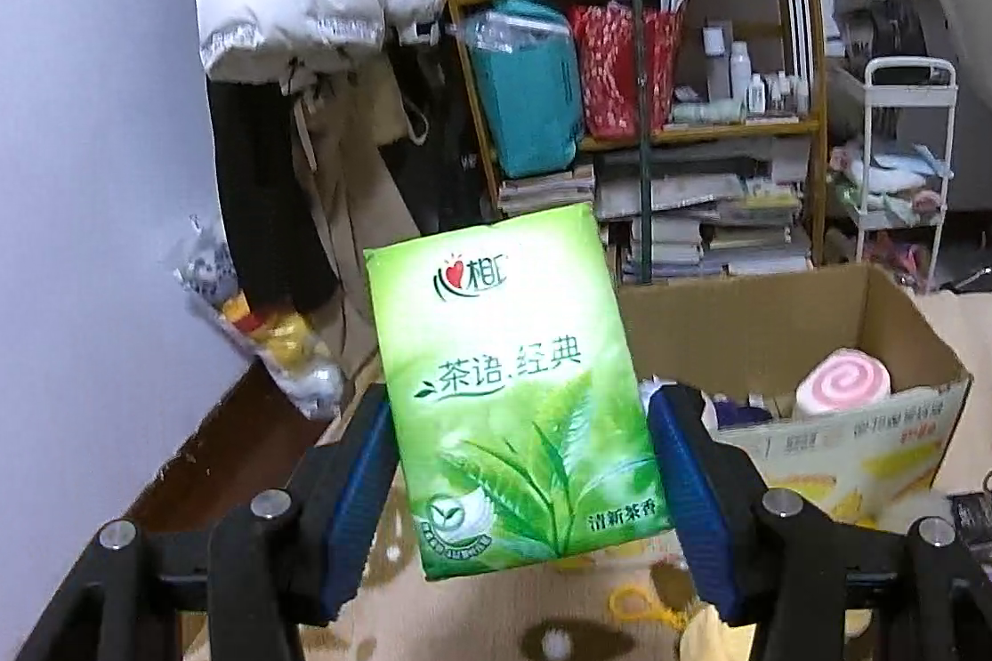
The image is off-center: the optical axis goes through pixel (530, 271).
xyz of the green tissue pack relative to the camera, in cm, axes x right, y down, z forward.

[0.0, 2.7, 10.2]

